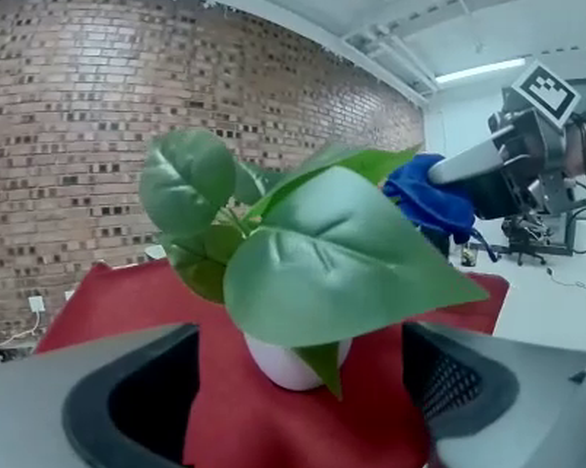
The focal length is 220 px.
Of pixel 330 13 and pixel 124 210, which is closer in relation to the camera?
pixel 124 210

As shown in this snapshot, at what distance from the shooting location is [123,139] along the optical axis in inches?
50.65

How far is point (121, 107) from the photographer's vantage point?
1234 millimetres

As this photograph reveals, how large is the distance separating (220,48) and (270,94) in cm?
62.4

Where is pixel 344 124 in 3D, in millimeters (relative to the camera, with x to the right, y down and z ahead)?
(642, -1376, 2540)

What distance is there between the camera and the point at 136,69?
48.34 inches

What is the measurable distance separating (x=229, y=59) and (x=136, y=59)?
79.4 cm

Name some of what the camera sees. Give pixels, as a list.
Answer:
- small white flower pot (289,359)

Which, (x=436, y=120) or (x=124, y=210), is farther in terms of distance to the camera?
(x=436, y=120)

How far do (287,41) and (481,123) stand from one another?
157.80 inches

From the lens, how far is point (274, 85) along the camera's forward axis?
191.6 cm

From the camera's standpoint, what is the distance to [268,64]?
184.3 cm

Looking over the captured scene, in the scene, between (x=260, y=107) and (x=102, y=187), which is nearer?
(x=102, y=187)

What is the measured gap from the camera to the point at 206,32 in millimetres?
1453

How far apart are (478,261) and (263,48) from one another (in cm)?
419.7

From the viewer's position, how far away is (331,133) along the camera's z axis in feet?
7.93

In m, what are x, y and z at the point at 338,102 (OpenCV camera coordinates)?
(0.558, -1.632, 2.443)

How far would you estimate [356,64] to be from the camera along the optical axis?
259.0cm
